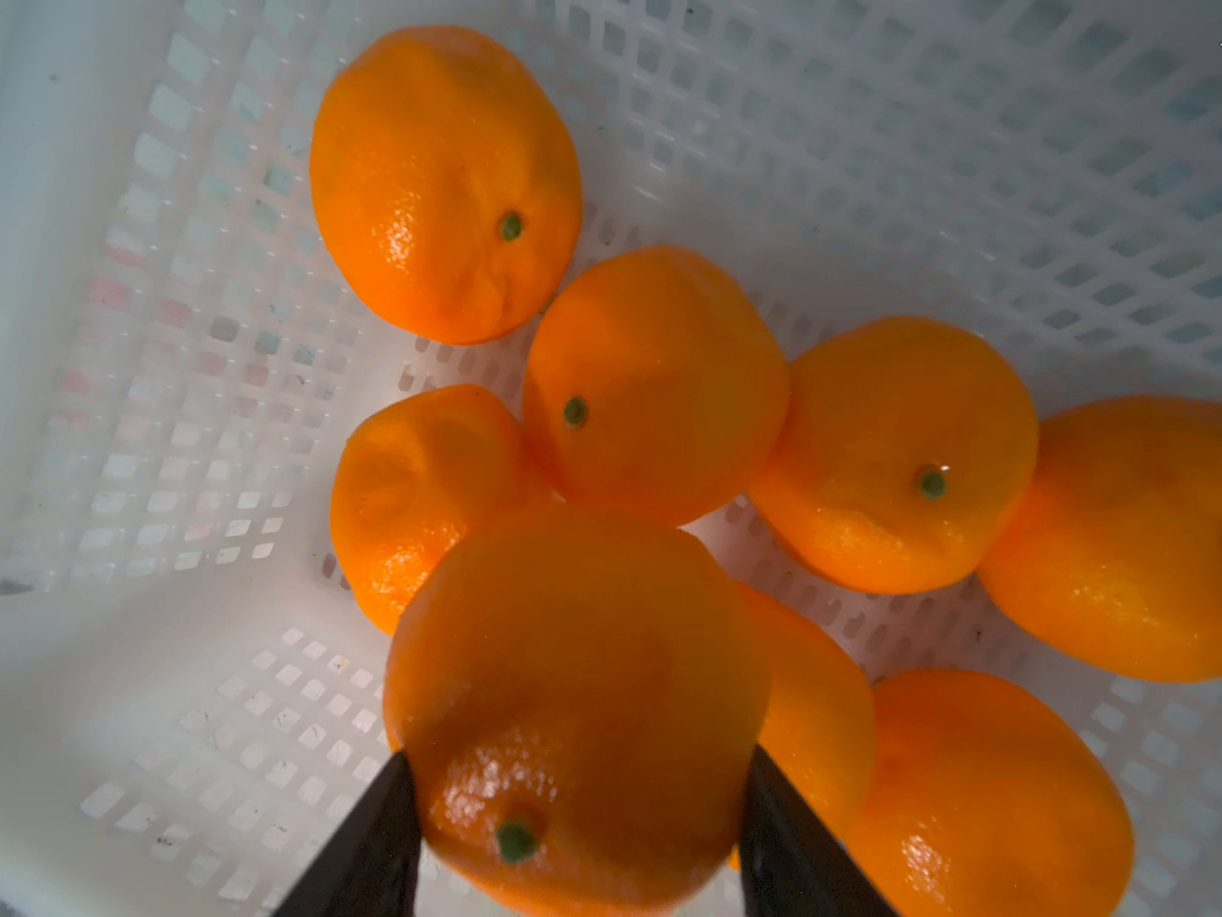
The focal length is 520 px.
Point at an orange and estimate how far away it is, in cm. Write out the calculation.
Location: (442, 170)
Endpoints: (331, 255), (559, 115)
Size in the image = √((559 − 331)² + (255 − 115)²) = 268 px
True size ≈ 6.9 cm
Depth = focal length × true size / size in the image = 520 × 6.9 / 268 = 13.4 cm
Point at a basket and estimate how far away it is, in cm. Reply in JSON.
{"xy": [1007, 166], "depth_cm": 13.0}
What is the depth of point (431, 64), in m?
0.120
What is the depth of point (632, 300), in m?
0.130
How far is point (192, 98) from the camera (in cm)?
11.3
